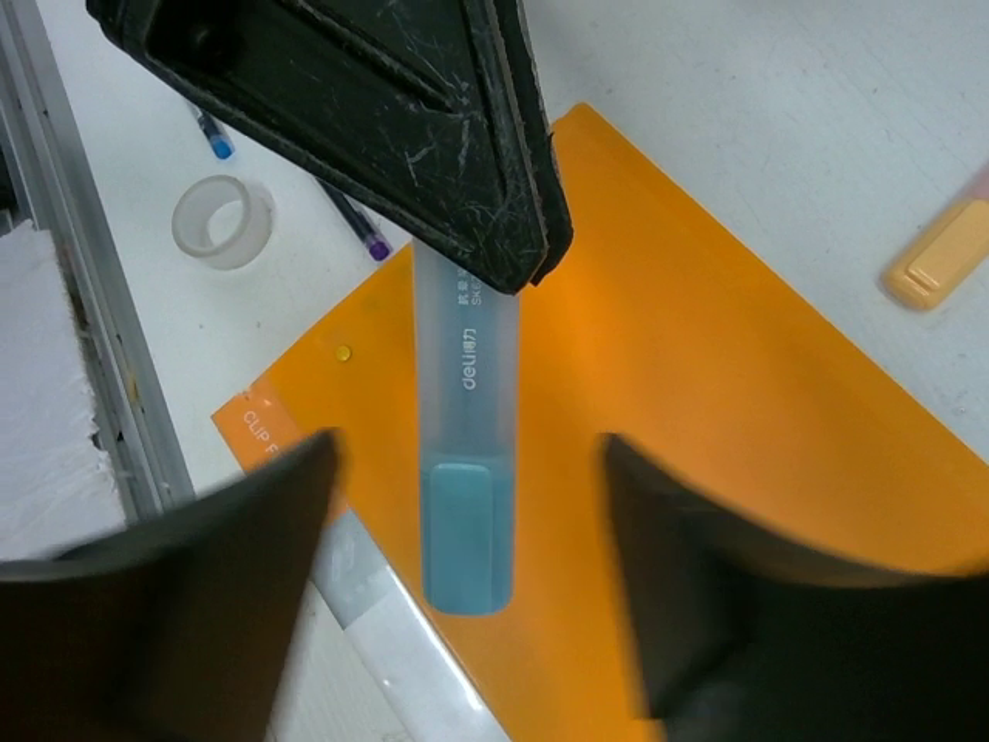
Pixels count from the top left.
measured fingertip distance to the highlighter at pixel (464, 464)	16 millimeters.
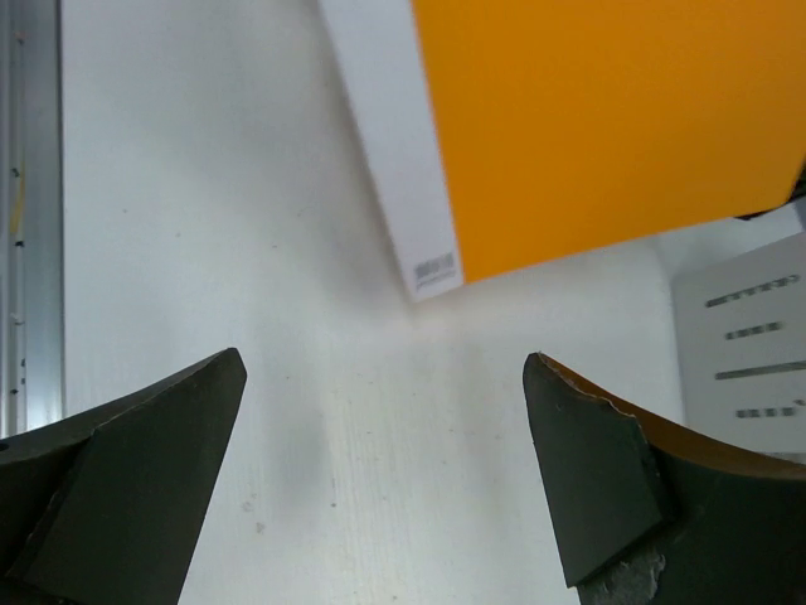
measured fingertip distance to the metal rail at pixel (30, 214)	315 millimeters.
